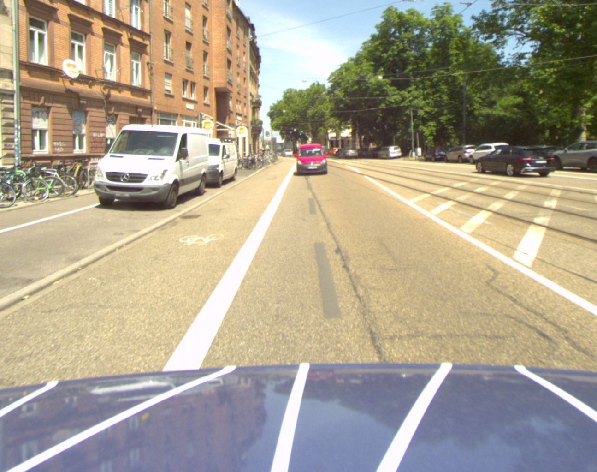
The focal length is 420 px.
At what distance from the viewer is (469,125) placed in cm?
4332

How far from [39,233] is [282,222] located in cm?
501

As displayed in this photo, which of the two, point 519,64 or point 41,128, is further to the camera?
point 519,64

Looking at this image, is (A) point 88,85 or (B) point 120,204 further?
(A) point 88,85

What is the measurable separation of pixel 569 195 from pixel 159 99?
2185 cm

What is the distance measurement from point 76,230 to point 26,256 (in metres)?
2.02

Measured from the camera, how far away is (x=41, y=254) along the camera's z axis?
23.6 ft

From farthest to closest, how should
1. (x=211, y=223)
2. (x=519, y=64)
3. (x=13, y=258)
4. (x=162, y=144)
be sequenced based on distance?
(x=519, y=64) → (x=162, y=144) → (x=211, y=223) → (x=13, y=258)

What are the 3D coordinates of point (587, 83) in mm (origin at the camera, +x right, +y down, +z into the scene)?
(22399, -11698, 30482)

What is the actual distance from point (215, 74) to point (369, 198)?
24.0 meters

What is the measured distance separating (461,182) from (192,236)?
536 inches

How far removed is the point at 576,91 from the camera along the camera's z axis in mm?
28117

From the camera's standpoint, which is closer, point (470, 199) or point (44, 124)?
point (470, 199)

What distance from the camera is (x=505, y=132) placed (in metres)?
39.1

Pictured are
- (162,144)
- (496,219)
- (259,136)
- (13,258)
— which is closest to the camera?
(13,258)

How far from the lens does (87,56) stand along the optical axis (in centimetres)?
1889

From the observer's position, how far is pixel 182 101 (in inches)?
1090

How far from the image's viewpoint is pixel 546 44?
1106 inches

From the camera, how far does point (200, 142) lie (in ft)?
45.4

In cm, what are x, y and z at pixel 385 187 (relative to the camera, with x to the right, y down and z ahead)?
(360, -206, 1711)

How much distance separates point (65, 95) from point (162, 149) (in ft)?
28.6

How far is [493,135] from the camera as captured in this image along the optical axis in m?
40.1

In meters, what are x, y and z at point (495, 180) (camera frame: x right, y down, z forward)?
(9.22, -2.65, 19.36)
